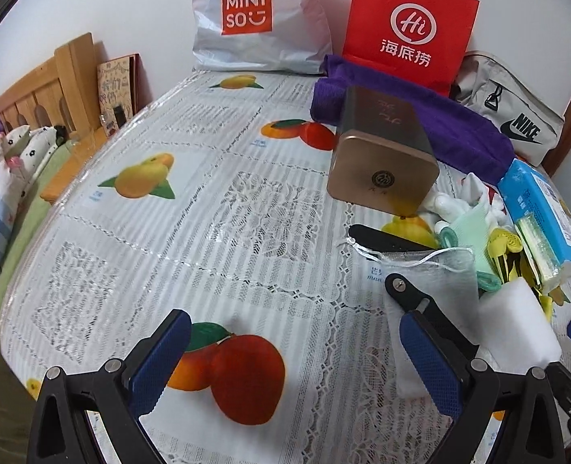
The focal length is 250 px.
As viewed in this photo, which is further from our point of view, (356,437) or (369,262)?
(369,262)

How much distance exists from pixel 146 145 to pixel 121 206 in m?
0.092

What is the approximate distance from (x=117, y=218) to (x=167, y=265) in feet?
0.231

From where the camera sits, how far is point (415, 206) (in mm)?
188

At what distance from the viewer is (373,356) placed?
13.0 centimetres

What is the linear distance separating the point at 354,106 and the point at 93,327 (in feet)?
0.857

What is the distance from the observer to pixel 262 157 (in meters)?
0.227

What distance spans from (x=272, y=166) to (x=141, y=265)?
139 mm

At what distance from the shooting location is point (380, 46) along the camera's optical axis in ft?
1.095

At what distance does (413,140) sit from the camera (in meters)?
0.164

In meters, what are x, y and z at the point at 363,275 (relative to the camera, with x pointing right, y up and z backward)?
(0.053, -0.030, -0.162)

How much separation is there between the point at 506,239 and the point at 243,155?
0.245 meters

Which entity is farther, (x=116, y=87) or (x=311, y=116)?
(x=116, y=87)

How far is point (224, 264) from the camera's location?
159 millimetres

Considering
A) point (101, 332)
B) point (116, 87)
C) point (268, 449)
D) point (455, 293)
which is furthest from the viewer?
point (116, 87)

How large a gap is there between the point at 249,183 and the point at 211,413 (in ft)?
0.561

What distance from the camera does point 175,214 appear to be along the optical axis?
0.179m

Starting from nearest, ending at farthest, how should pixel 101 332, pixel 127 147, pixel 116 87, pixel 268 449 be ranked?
pixel 268 449
pixel 101 332
pixel 127 147
pixel 116 87

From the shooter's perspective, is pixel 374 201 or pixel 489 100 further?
pixel 489 100

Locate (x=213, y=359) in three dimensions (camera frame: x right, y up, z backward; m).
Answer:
(-0.041, -0.072, -0.124)

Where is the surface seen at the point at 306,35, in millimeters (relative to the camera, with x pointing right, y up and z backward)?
(30, 319, -309)

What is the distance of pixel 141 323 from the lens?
0.129 m

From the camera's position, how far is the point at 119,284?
141 millimetres
